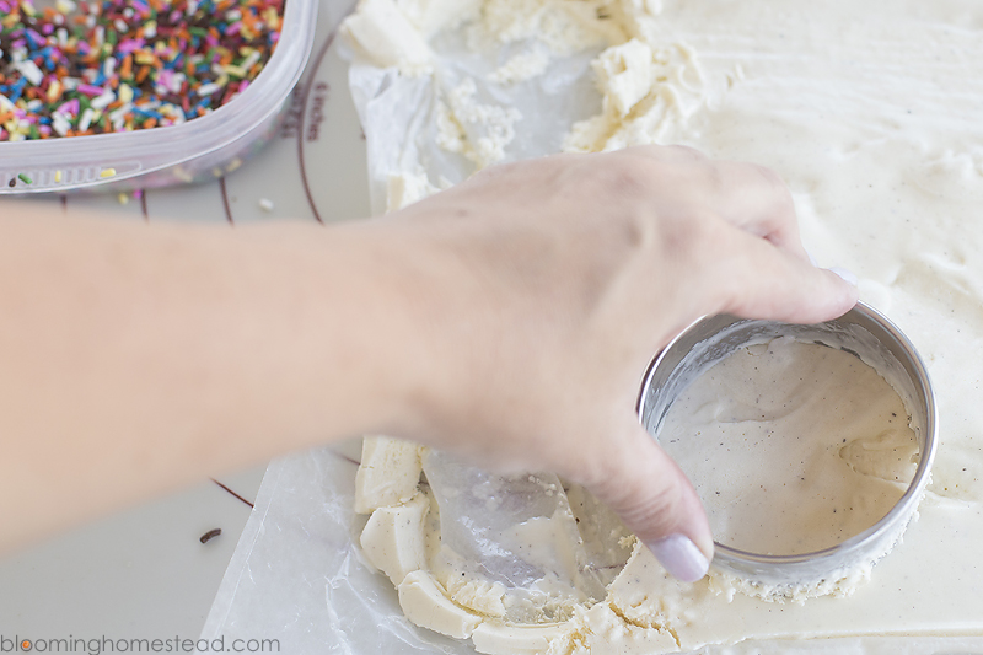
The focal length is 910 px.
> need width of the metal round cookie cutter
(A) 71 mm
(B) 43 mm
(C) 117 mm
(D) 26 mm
(A) 71 mm
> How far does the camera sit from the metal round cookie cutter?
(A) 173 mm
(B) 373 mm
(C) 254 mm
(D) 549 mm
(C) 254 mm
